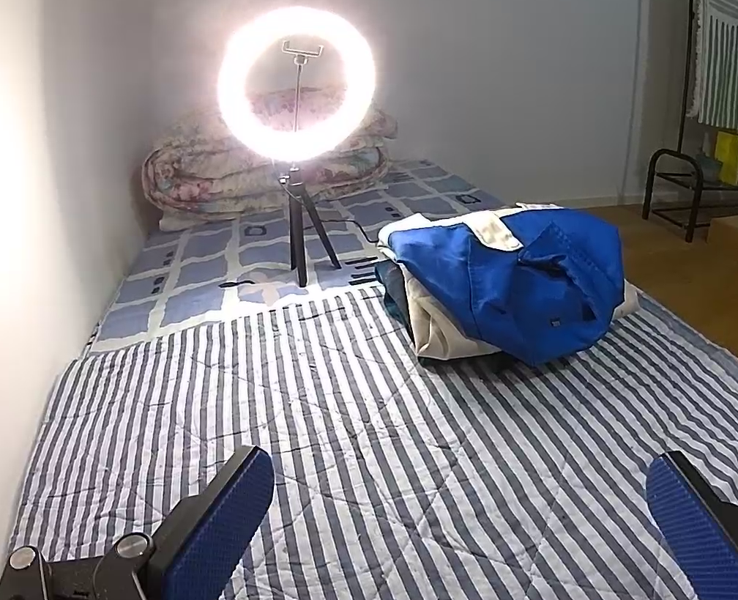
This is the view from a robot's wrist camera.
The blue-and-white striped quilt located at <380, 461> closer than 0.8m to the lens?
yes
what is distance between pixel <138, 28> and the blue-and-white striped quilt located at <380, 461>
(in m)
1.444m or so.
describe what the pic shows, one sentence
A gripper's two blue-padded jaws are over a bed with a striped quilt, a pile of clothes, a lit ring light on a tripod and a folded floral quilt at the back.
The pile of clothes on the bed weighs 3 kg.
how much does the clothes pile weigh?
The clothes pile weighs 3 kg.
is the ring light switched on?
Yes, the ring light is on.
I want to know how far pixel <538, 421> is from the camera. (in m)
Approximately 0.443m.
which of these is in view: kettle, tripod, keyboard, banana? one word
Tripod
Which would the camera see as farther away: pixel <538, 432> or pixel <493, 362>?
The more distant is pixel <493, 362>.
